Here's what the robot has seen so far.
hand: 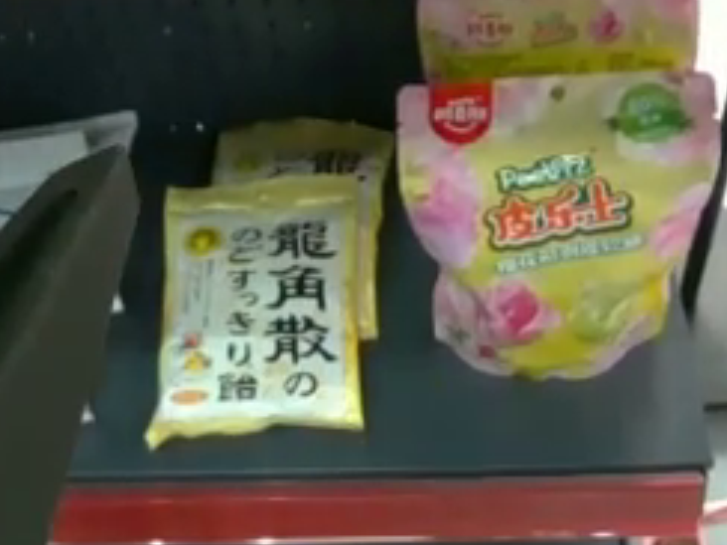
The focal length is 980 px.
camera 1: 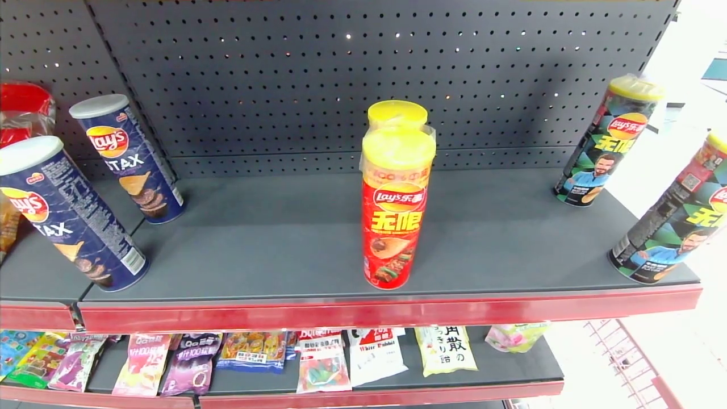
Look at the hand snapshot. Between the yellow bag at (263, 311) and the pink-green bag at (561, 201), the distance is 8.4 inches.
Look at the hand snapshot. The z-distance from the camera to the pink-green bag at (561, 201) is 20.9 inches.
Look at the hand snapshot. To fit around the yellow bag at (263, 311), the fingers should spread 4.8 inches.
